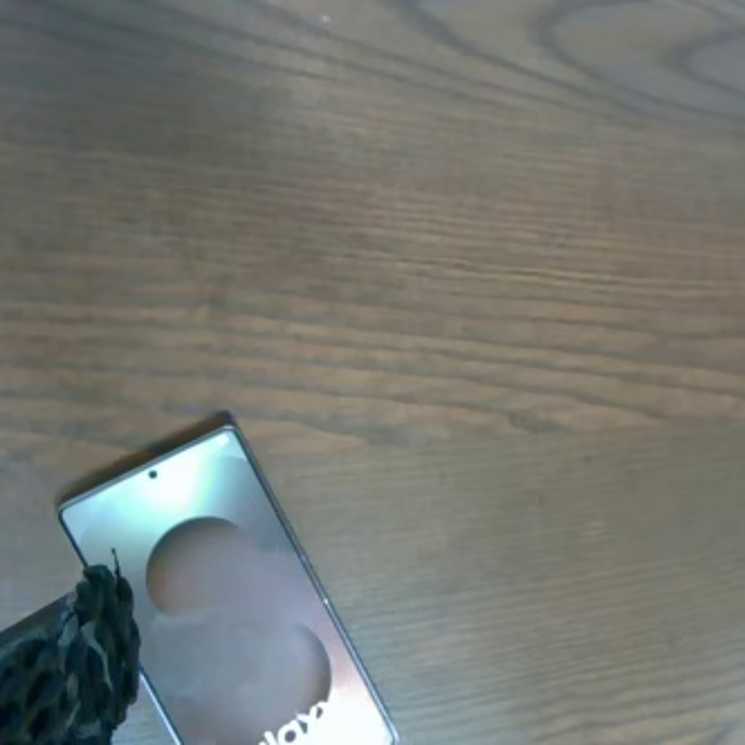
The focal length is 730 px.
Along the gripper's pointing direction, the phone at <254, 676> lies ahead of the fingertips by 14.9 cm.
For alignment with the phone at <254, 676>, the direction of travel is left.
